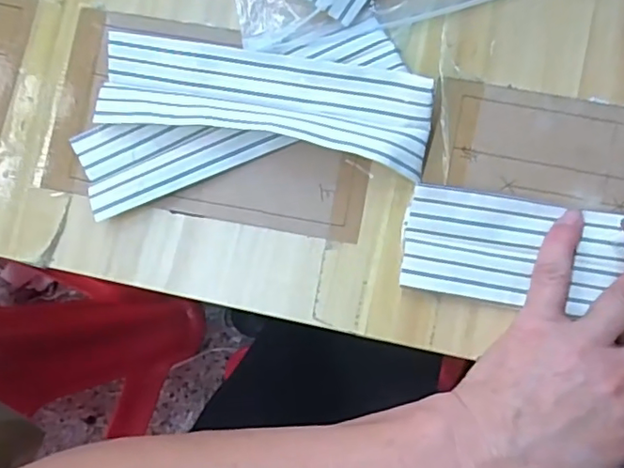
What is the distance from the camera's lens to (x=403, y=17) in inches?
12.33

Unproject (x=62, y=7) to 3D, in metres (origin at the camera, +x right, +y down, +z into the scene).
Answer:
(-0.137, -0.125, 0.326)

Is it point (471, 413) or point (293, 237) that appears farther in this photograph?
point (293, 237)

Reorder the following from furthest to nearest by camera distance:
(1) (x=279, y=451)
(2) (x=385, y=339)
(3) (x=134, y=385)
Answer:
(3) (x=134, y=385) > (2) (x=385, y=339) > (1) (x=279, y=451)

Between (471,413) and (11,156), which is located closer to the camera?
(471,413)

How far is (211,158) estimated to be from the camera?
0.304 metres

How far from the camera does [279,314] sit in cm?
30.3

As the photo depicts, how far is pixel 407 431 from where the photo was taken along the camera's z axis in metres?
0.258

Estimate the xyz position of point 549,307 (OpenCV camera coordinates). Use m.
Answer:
(0.110, 0.034, 0.275)

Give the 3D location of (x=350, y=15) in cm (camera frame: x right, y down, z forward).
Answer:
(2.0, -11.3, 30.7)

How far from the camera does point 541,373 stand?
25.9cm

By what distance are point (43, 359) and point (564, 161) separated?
58.8 cm

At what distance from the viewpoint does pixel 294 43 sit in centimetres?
30.4

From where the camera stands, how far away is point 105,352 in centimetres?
78.5

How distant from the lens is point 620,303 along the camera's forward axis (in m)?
0.273

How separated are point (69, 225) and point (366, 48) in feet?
0.595

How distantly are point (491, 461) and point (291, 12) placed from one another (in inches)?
9.11

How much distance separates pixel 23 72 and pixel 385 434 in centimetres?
26.6

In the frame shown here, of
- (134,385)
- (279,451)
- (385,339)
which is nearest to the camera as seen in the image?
(279,451)

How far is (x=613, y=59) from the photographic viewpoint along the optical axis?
12.03 inches

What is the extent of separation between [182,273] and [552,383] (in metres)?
0.184

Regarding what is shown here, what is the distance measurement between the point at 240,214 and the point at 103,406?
0.864 metres

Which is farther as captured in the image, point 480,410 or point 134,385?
point 134,385
